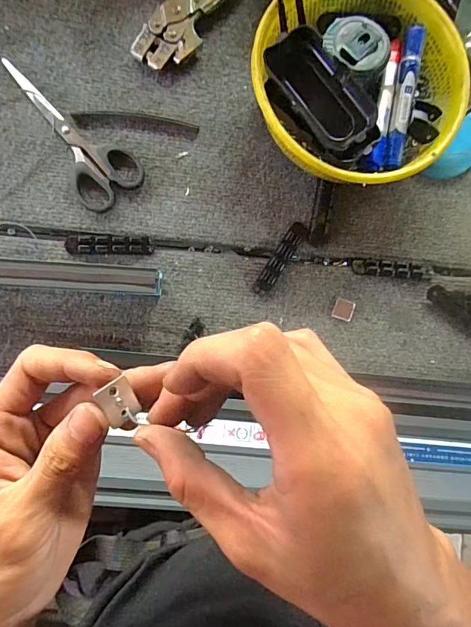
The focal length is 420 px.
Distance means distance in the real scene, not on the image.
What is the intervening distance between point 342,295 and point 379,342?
0.060m

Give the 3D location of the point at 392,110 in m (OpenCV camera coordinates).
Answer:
(0.145, -0.188, 0.388)

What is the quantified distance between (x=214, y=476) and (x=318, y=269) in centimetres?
28.9

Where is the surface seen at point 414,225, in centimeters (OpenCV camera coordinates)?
(18.2, -9.0, 42.7)

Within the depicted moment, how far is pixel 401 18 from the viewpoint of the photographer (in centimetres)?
39.3

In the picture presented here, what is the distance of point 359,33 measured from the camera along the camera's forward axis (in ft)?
1.204

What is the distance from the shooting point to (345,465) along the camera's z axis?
125 millimetres

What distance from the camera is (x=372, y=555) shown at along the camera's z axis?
134 mm

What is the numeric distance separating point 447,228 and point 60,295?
39.0cm

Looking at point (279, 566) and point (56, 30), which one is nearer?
point (279, 566)

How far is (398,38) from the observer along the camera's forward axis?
0.402 meters

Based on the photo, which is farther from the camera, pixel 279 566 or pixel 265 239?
pixel 265 239

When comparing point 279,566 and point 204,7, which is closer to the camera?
point 279,566

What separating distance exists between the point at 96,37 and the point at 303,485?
458 millimetres

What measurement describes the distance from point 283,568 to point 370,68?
0.392m

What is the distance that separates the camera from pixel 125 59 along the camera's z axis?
1.347ft

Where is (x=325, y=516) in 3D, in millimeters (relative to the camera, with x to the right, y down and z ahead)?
(27, 61, 126)

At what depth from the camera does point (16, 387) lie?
195mm

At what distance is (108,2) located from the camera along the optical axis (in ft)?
1.365

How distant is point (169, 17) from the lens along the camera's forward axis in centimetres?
40.2

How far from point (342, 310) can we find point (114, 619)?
1.037ft
